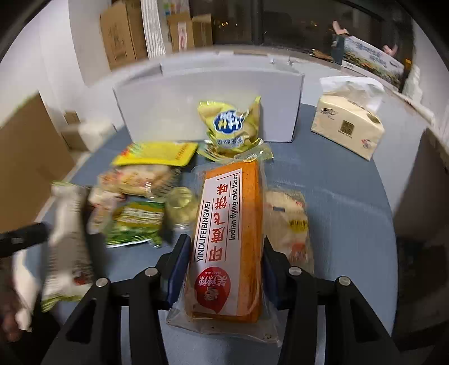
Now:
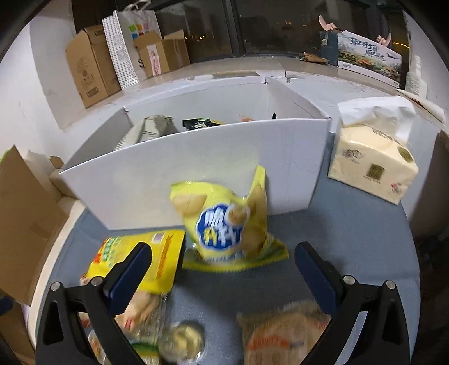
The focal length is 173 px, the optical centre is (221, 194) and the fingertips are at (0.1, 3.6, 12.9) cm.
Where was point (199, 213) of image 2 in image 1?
[216, 114]
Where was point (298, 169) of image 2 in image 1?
[283, 104]
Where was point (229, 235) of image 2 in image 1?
[234, 122]
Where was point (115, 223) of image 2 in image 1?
[142, 136]
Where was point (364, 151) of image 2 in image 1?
[338, 110]
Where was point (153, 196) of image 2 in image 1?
[182, 113]
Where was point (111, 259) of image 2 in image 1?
[139, 152]
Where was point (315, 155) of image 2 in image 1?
[294, 96]
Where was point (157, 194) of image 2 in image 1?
[185, 111]
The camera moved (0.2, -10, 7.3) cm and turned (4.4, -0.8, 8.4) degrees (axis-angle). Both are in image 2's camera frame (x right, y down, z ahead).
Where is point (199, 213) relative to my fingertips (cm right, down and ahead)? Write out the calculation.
Same point in image 1: (216, 114)
Lens distortion: too large to triangulate
Depth ≈ 14.0 cm
Right of the camera = (x − centre x) × depth / focal length = (199 − 221) × 14.0 / 173 = -1.8 cm
Down from the camera = (y − centre y) × depth / focal length = (213 − 194) × 14.0 / 173 = 1.5 cm
From the fingertips = (right, down, depth) − fingertips = (-1.8, 1.5, 14.0) − (0.1, 3.6, 12.9) = (-1.9, -2.1, 1.1) cm
Between the fingers? no
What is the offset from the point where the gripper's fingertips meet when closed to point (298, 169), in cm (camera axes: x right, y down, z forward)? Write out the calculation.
Same point in image 1: (283, 104)
Lens distortion: too large to triangulate
Depth ≈ 14.7 cm
Right of the camera ≈ 7.1 cm
Down from the camera ≈ -2.3 cm
From the fingertips = (right, down, depth) − fingertips = (7.1, -2.3, 14.7) − (0.1, 3.6, 12.9) = (7.0, -5.9, 1.8) cm
Between the fingers? no
